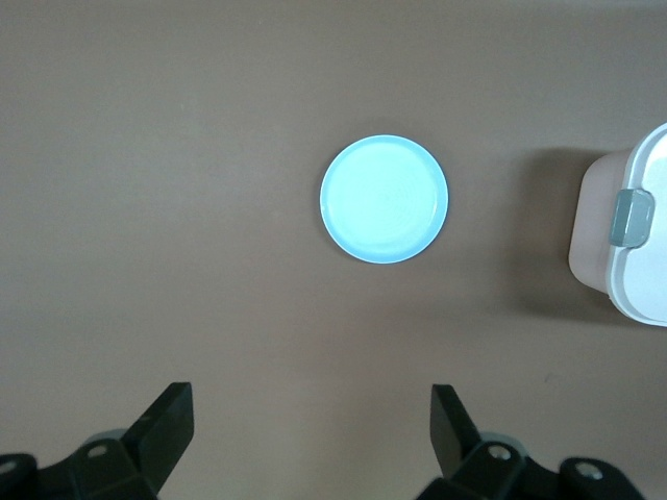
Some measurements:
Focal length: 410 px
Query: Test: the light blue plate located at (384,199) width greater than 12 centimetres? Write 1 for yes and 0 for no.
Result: 1
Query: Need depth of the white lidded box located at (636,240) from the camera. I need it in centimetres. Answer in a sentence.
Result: The white lidded box located at (636,240) is at a depth of 45 centimetres.
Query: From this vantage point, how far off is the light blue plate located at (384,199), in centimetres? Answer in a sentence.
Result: Along the camera's viewing axis, the light blue plate located at (384,199) is 60 centimetres out.
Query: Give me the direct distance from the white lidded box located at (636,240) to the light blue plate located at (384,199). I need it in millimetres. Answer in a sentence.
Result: A straight line from the white lidded box located at (636,240) to the light blue plate located at (384,199) would be 313 millimetres long.
